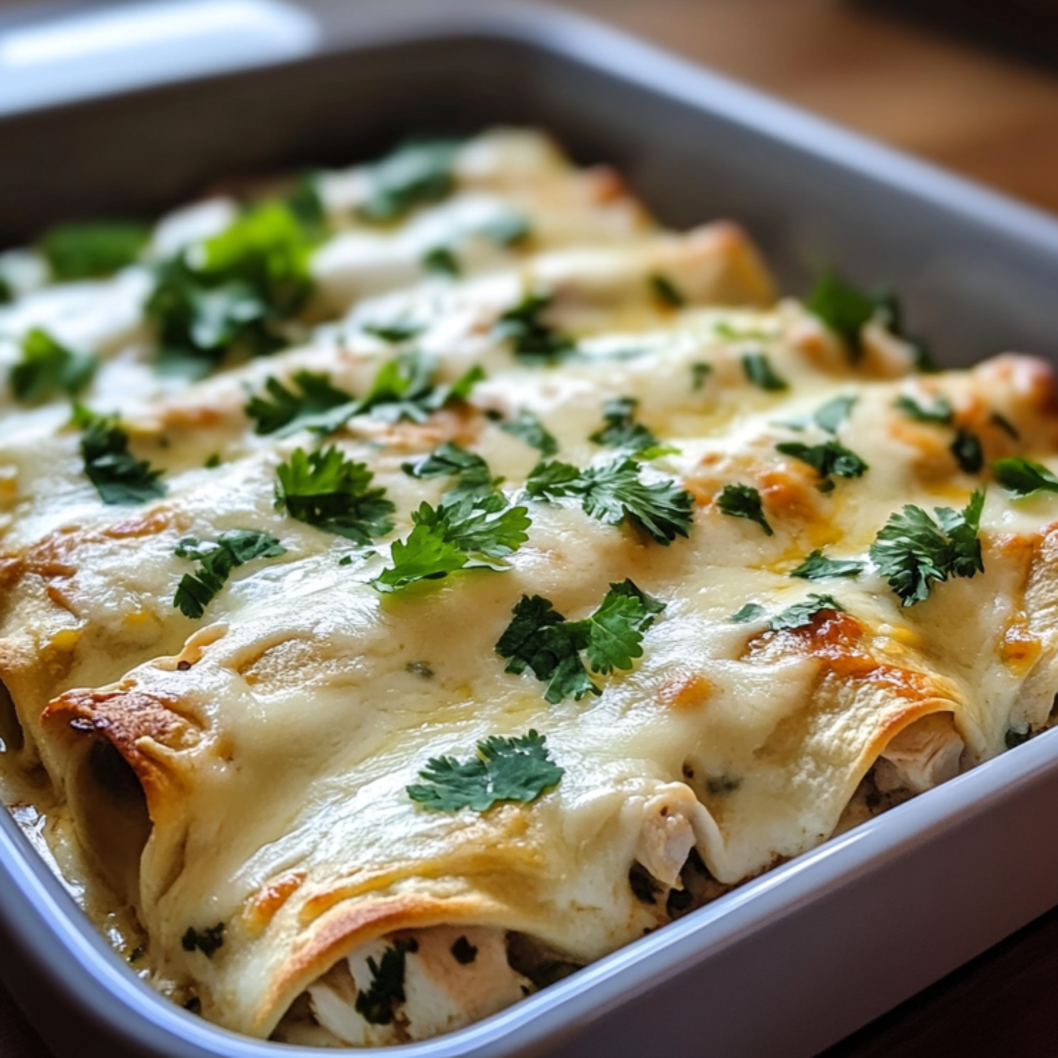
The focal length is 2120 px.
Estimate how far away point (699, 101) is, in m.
0.62
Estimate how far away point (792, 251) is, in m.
0.61
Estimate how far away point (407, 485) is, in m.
0.46
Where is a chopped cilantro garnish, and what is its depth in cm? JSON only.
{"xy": [233, 289], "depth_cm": 56.5}
